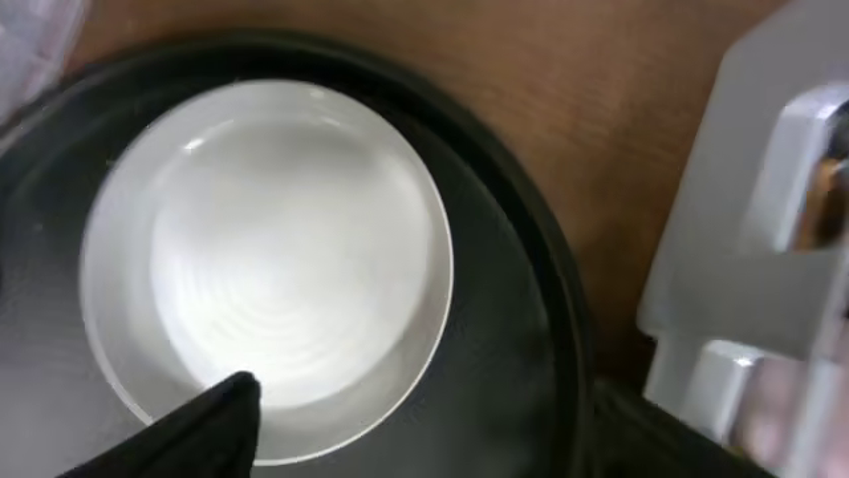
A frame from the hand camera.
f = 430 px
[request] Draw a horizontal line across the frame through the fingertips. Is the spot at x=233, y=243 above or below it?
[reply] Above.
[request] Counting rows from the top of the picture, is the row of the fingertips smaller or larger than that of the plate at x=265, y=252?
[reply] Larger.
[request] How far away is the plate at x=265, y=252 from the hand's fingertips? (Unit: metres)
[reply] Approx. 0.163 m.
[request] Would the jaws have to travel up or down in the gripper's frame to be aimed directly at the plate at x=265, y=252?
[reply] Down.
